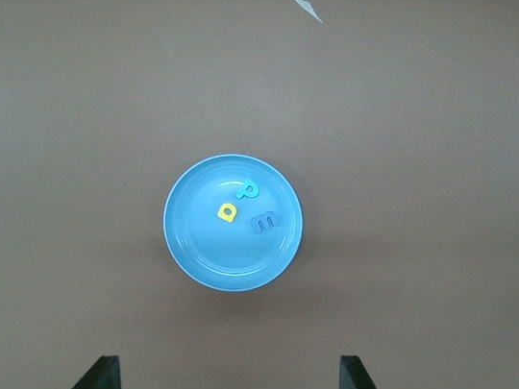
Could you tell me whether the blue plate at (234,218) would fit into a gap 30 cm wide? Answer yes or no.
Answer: yes
